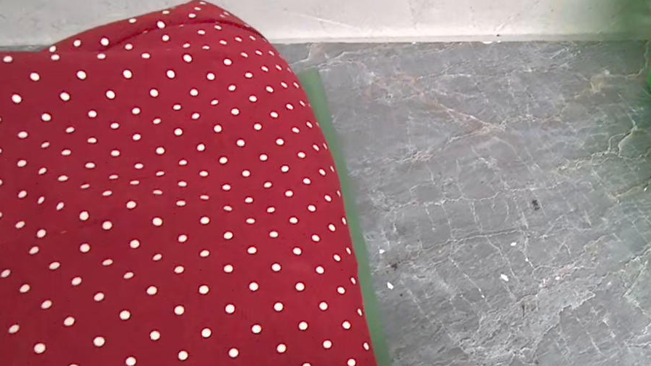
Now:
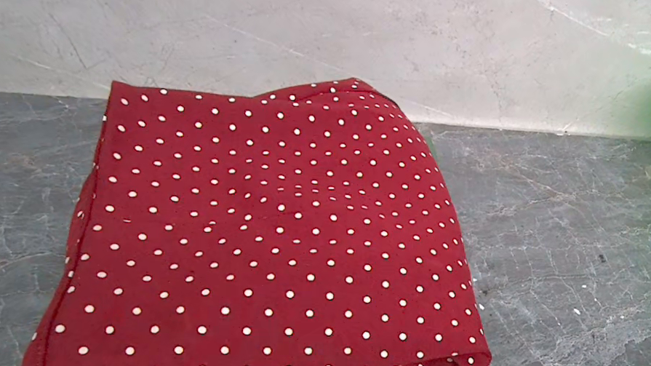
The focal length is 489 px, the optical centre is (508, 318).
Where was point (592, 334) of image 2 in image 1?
[521, 304]
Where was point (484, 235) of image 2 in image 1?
[393, 190]
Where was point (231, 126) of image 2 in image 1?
[15, 98]
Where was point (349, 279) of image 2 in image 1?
[179, 309]
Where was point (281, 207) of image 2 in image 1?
[84, 215]
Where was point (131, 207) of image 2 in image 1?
out of view
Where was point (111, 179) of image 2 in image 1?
out of view
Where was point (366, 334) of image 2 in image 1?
out of view
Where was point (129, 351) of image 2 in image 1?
out of view
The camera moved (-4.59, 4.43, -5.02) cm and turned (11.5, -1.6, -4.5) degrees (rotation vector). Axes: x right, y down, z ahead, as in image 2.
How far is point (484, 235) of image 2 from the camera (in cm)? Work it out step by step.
Same point in image 1: (393, 190)
Lens distortion: small, but non-square pixels can throw off triangulation
Depth by eye ~ 40.1 cm
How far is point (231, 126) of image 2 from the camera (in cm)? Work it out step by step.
Same point in image 1: (15, 98)
Lens distortion: small, but non-square pixels can throw off triangulation
Depth by eye ~ 29.6 cm
